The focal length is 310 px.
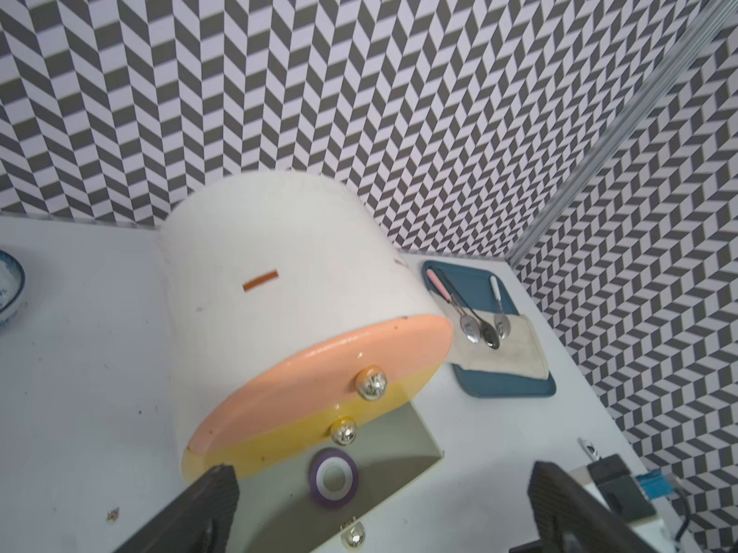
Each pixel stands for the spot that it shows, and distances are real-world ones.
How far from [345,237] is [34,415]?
35.2 centimetres

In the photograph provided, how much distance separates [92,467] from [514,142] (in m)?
0.77

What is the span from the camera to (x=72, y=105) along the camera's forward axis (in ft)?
1.25

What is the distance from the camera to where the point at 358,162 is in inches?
21.68

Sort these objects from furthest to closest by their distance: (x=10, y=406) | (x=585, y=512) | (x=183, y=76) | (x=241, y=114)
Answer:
(x=241, y=114) → (x=183, y=76) → (x=10, y=406) → (x=585, y=512)

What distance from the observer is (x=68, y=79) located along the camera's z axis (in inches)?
14.37

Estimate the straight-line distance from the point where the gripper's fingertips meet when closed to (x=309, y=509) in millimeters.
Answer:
294

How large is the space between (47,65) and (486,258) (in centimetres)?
87.1

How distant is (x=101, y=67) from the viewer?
36.8 cm

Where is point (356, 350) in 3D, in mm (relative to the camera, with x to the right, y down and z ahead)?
(-7, 43, 186)

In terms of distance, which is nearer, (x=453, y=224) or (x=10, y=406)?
(x=10, y=406)

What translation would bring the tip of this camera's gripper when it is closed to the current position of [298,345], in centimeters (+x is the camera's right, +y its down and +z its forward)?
(-3.7, -1.8, 7.8)

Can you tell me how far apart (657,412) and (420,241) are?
0.55 m

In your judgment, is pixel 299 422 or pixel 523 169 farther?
pixel 523 169

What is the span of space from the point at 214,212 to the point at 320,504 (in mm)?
298

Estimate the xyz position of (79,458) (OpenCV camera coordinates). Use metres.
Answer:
(-0.279, 0.163, 0.281)

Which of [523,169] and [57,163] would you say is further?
[523,169]

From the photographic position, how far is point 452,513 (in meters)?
0.38

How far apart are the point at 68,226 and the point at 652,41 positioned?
3.166ft

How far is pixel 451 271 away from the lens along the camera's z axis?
725mm

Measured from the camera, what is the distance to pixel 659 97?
0.60 meters

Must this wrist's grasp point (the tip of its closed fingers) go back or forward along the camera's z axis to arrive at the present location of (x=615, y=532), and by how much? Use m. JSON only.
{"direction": "back", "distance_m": 0.031}

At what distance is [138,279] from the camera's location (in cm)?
41.5

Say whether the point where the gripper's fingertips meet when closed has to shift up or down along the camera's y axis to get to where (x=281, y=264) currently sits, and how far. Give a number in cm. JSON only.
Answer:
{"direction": "up", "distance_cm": 6.1}

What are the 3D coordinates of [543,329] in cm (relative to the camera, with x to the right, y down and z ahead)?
(39.6, 11.5, 71.4)

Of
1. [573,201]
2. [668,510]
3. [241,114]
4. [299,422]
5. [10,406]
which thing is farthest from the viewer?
[573,201]

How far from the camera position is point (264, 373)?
165mm
